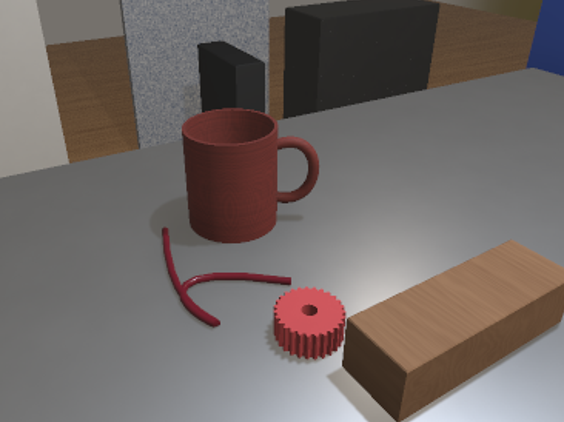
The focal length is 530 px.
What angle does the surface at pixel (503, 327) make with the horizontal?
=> 89 degrees
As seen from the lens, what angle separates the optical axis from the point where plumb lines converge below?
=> 58 degrees
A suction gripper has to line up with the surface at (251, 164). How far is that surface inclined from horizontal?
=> 90 degrees
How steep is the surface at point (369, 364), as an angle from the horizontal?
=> 90 degrees
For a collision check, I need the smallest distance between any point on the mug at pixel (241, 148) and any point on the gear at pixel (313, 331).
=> 0.092m
